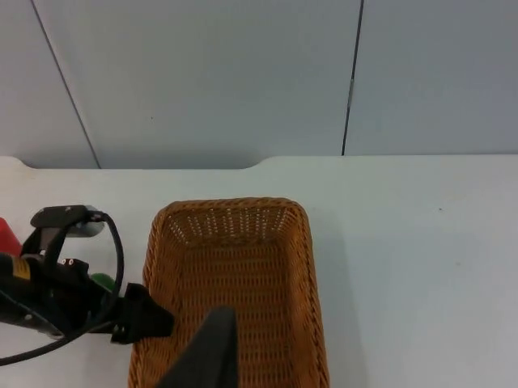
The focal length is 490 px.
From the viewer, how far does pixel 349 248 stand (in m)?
0.658

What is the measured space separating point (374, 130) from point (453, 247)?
0.202 m

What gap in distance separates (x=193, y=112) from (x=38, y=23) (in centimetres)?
22.5

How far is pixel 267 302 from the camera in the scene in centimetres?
60.5

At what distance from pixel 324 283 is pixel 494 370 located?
20.8 cm

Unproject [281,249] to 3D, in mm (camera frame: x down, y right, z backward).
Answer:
(55, 31, -653)

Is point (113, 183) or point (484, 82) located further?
point (113, 183)

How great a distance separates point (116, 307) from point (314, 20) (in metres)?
0.403

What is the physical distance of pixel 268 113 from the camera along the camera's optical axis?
2.355 ft

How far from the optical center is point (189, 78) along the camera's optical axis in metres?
0.679

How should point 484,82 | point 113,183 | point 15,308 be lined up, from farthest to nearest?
point 113,183, point 484,82, point 15,308

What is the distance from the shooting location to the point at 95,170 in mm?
785

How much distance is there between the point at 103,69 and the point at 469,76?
489 mm

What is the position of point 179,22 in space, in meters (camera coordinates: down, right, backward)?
(-0.231, -0.096, -0.615)

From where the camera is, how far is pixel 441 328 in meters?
0.578

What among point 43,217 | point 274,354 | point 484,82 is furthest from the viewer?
point 484,82

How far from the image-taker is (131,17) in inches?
24.22

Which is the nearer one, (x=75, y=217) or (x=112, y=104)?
(x=75, y=217)

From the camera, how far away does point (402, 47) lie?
2.039 ft

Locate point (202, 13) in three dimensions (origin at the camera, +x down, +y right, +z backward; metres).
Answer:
(-0.237, -0.068, -0.604)

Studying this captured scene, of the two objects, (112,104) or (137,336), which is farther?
(112,104)

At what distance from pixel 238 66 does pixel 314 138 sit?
0.549 ft

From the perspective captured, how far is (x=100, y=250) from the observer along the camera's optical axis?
67.9 cm
